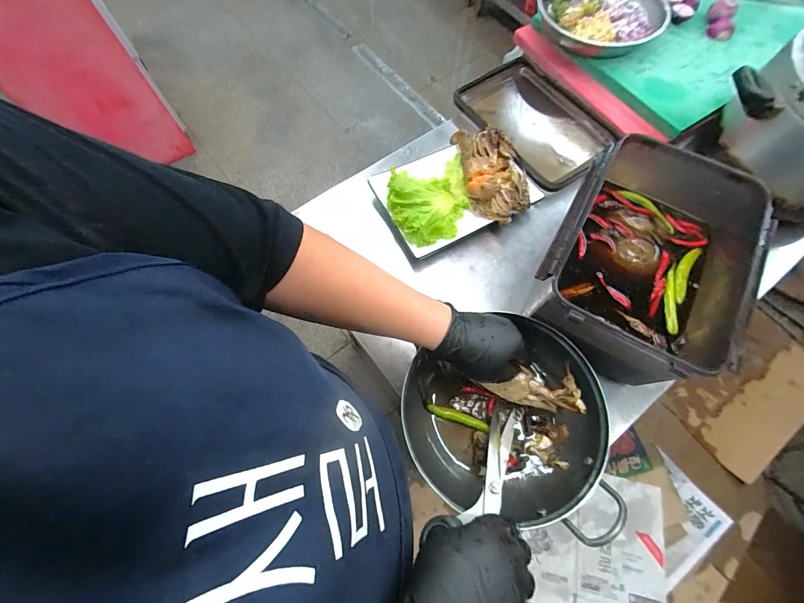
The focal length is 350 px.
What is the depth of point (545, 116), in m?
0.66
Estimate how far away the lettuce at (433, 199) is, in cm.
57.7
